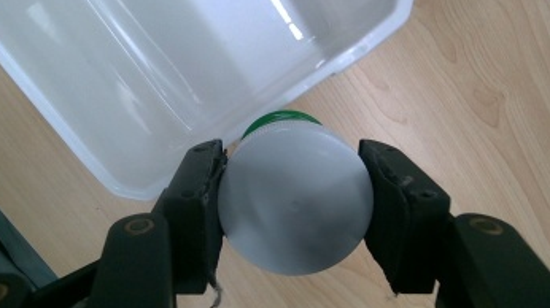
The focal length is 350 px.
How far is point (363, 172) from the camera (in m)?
0.087
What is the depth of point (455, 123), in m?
0.288
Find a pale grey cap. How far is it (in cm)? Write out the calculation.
Position in the image: (293, 200)
Opposite edges: (248, 261), (340, 139)
Span in pixels = √((340 − 248)² + (261 − 139)²) = 153 px
Physical span ≈ 3.9 cm
Distance from the camera = focal length × physical span ÷ span in pixels = 350 × 3.9 ÷ 153 = 8.9 cm
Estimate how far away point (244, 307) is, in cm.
33.0
